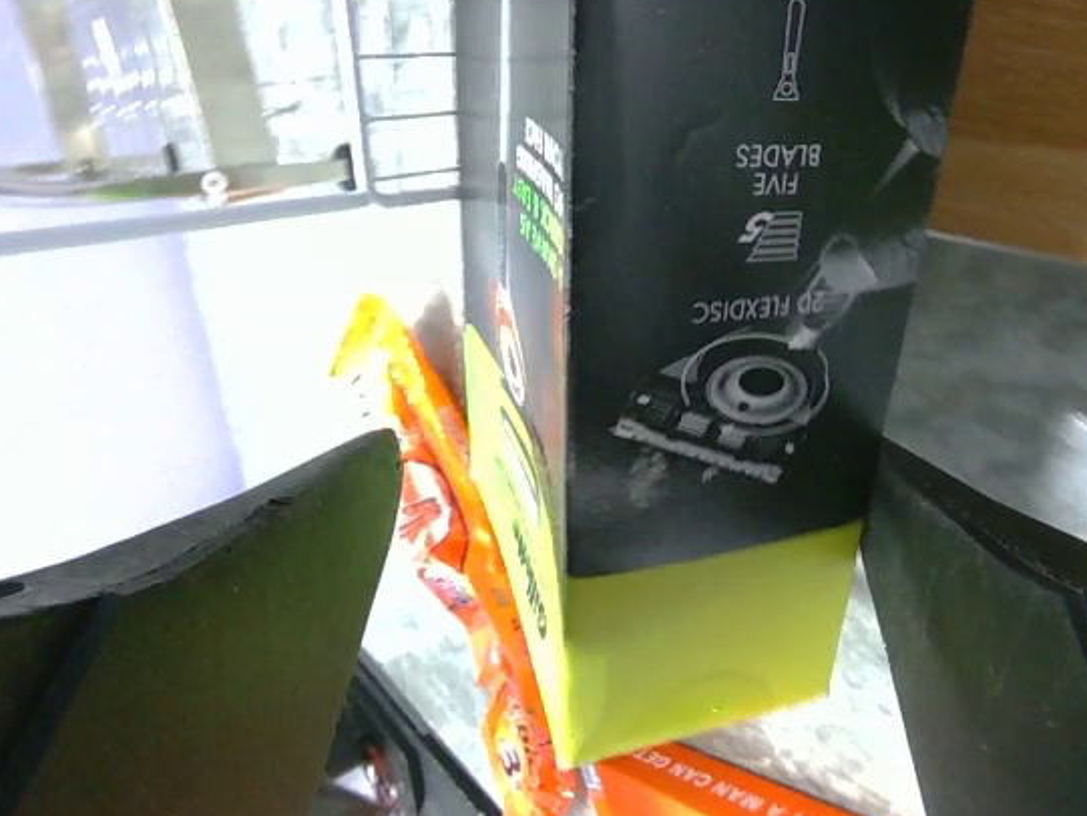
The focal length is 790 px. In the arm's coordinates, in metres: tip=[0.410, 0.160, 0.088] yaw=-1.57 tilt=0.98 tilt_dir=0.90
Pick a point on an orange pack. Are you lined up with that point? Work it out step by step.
Orange pack: at (670, 790)
Spot straight below the gripper: (620, 451)
Error right in the picture ≈ -0.045 m, ignoring height (the point only appears right of the landing spot because of the viewpoint)
Error up in the picture ≈ -0.163 m
Picture right, in the arm's axes = (cos(yaw), sin(yaw)) = (cos(-1.57), sin(-1.57)) = (0.001, -1.000)
Picture up, in the arm's axes = (-sin(yaw), cos(yaw)) = (1.000, 0.001)
Move = error right × picture right + error up × picture up = -0.045 × (0.001, -1.000) + (-0.163) × (1.000, 0.001) = (-0.163, 0.045) m
Target = tip + move = (0.410, 0.160) + (-0.163, 0.045) = (0.247, 0.205) m
Distance to move = √((-0.163)² + 0.045²) = 0.169 m
Lined up (within 0.02 m)? 0.169 ≥ 0.02, so no
